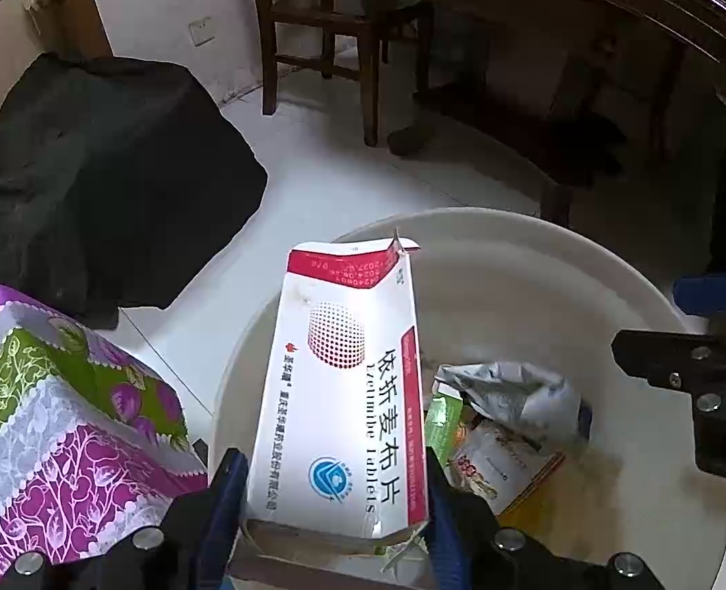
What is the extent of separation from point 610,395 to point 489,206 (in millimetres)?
911

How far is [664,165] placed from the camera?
4.200 ft

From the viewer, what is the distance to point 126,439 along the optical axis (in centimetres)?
25.8

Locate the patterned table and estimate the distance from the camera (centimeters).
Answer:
[10,403], 20.4 centimeters

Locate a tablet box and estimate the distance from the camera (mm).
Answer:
[345,390], 125 mm

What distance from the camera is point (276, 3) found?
1.031 metres

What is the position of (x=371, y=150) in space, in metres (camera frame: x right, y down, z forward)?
(0.030, -0.431, 1.202)

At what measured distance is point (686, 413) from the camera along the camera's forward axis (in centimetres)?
16.9

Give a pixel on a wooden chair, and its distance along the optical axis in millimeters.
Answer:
(310, 14), 941 millimeters

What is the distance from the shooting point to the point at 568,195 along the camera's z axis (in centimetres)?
89.7

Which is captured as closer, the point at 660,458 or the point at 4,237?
the point at 660,458

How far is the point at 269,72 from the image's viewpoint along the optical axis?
1.201 meters

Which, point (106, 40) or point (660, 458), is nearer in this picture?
point (660, 458)

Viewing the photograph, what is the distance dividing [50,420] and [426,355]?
0.269 m

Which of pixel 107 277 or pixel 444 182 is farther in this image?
pixel 444 182

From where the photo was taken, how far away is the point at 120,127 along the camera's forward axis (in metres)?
0.814

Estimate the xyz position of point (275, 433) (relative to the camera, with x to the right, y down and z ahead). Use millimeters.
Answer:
(-24, 38, 110)

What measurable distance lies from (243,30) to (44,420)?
1515 millimetres

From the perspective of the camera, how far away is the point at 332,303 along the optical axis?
5.87 inches

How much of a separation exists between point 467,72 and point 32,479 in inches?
48.91
